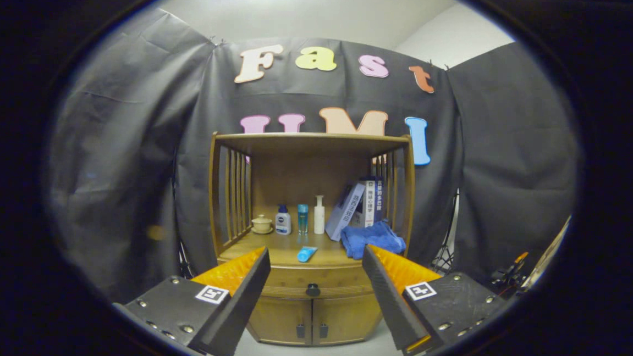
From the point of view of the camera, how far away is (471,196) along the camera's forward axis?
787mm

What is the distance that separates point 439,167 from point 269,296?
1040mm

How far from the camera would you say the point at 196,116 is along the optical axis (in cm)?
69.4

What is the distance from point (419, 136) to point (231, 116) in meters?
1.002

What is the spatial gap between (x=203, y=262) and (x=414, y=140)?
1308 millimetres

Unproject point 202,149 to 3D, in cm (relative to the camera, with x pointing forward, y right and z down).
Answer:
(72.2, -53.7, -15.9)

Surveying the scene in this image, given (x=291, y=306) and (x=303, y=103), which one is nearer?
(x=291, y=306)

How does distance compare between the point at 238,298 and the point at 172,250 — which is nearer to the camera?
the point at 238,298

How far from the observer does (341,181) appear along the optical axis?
0.783 meters

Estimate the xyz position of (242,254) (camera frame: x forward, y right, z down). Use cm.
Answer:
(45.8, -21.9, 25.8)

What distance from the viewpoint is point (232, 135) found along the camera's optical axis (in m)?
0.438

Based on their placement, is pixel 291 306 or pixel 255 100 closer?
pixel 291 306

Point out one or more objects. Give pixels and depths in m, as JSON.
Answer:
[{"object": "dark round knob", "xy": [313, 290], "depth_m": 0.378}, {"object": "white pump bottle", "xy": [319, 215], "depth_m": 0.710}, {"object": "top shelf", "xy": [312, 137], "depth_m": 0.455}, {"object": "countertop", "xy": [283, 248], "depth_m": 0.534}, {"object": "white-and-blue bottle", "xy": [283, 220], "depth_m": 0.675}, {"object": "small lidded cup", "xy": [262, 224], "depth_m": 0.660}]

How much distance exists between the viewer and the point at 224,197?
0.691 m

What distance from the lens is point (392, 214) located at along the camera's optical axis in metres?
0.548

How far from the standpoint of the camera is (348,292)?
39.8 centimetres

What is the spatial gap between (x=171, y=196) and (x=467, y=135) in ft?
5.492

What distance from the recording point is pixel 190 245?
2.110 feet
